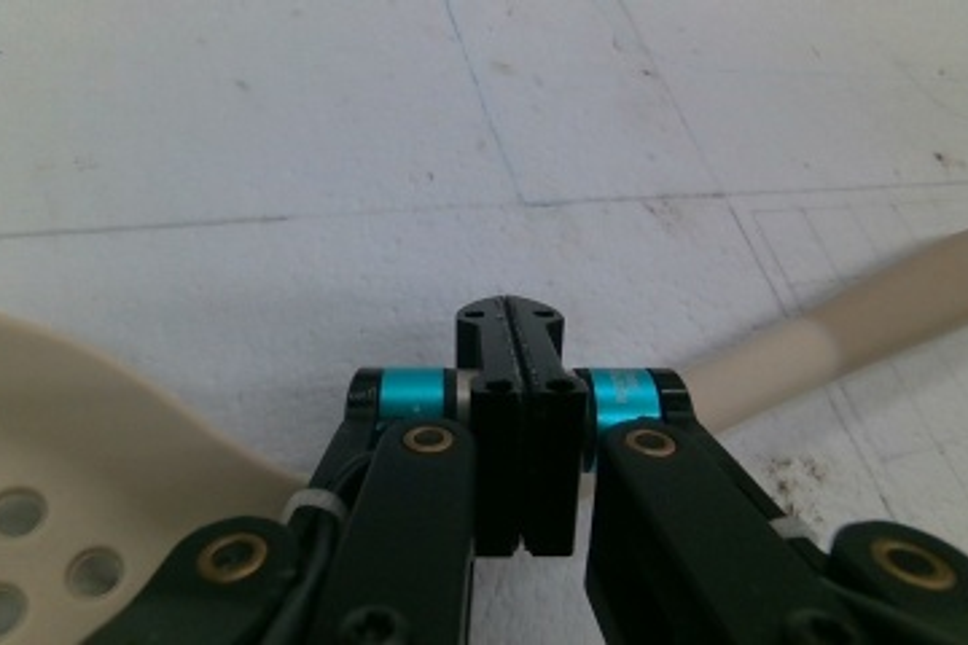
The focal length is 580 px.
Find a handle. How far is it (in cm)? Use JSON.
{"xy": [950, 286], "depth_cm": 15.1}
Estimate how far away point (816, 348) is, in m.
0.135
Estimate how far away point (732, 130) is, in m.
0.181
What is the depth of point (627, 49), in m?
0.186
